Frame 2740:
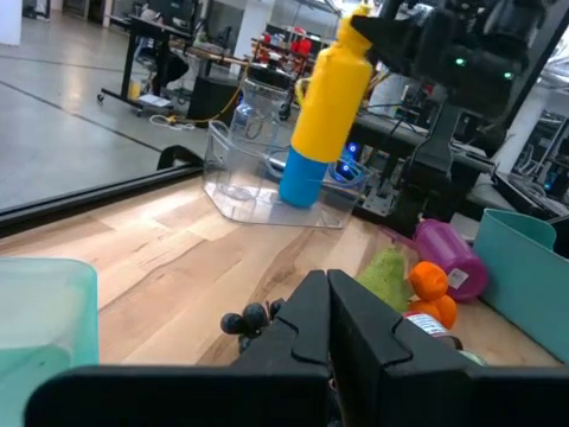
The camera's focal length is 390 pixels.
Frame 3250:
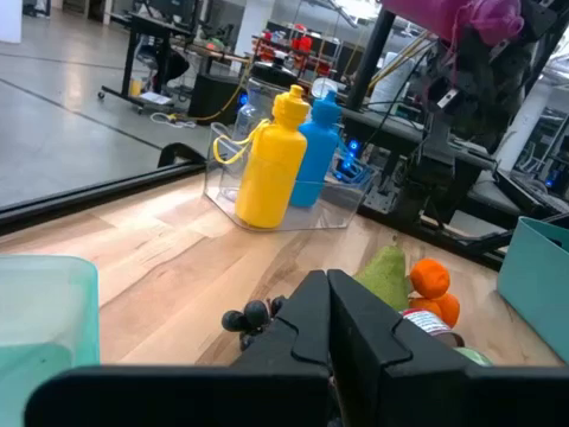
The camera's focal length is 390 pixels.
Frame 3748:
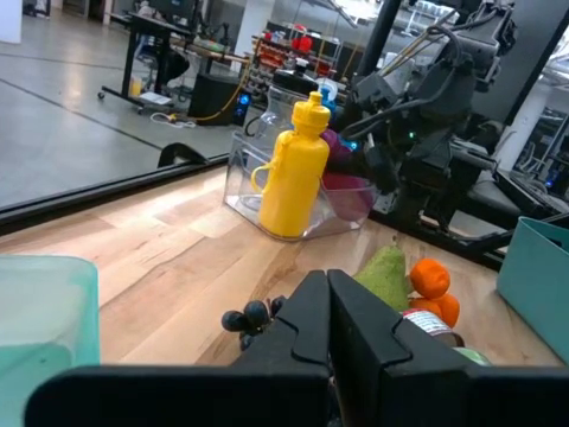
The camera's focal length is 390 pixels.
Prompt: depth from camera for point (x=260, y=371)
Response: approximately 0.04 m

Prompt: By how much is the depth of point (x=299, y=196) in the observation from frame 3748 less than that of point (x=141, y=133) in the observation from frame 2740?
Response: 2.97 m

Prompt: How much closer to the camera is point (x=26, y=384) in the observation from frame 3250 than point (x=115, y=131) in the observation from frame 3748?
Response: 3.01 m

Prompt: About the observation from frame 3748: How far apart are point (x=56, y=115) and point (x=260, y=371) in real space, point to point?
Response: approximately 3.74 m

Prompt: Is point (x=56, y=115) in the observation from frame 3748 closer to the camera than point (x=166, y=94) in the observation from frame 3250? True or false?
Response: true

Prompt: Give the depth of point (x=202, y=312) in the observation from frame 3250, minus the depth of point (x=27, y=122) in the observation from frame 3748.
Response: -2.52 m

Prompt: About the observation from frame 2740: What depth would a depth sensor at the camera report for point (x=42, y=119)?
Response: approximately 3.15 m

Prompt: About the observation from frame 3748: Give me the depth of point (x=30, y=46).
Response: approximately 4.47 m

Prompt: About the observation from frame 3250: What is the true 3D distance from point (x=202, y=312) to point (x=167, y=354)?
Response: approximately 0.06 m

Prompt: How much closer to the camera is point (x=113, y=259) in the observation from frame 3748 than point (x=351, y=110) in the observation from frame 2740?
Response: 0.11 m

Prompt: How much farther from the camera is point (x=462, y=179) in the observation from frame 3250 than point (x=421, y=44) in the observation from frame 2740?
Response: 0.59 m

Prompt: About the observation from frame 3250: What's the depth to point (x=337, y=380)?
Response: approximately 0.09 m

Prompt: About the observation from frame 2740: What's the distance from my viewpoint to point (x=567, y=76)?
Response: approximately 4.57 m

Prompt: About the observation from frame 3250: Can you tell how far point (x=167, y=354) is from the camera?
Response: approximately 0.29 m

